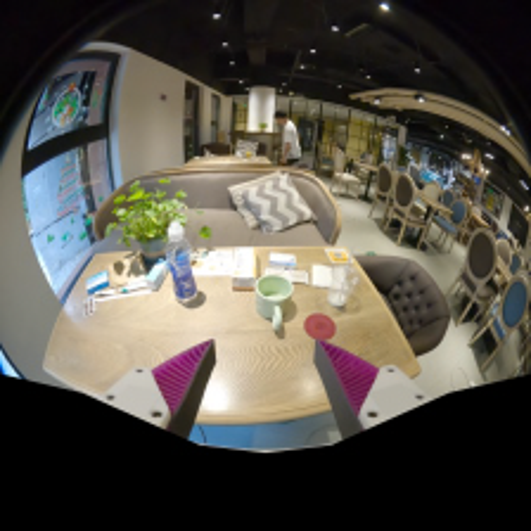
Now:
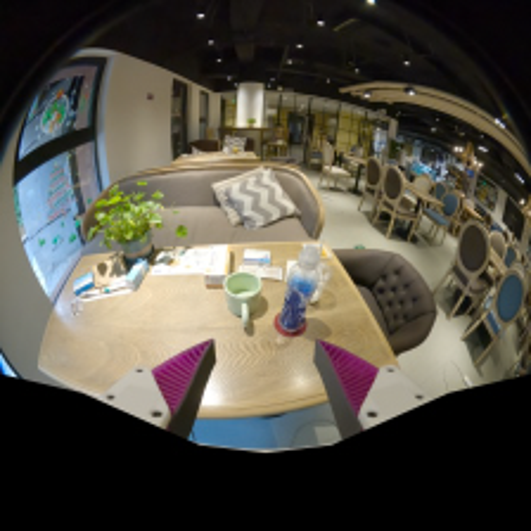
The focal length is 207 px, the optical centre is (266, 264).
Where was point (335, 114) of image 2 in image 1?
[345, 121]
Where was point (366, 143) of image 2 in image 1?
[375, 150]
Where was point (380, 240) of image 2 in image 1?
[391, 247]
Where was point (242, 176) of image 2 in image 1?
[259, 180]
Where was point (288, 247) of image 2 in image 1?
[311, 252]
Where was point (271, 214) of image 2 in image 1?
[288, 219]
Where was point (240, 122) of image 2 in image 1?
[252, 126]
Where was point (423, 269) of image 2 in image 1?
[432, 276]
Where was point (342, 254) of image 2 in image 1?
[361, 260]
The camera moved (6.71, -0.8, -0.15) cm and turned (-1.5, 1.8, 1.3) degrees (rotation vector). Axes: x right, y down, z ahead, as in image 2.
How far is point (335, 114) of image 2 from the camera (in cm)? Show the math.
Match in image 1: (345, 121)
Lens distortion: too large to triangulate
Estimated depth: about 504.0 cm
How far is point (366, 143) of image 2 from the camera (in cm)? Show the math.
Match in image 1: (375, 150)
Lens distortion: too large to triangulate
Estimated depth: about 553.7 cm
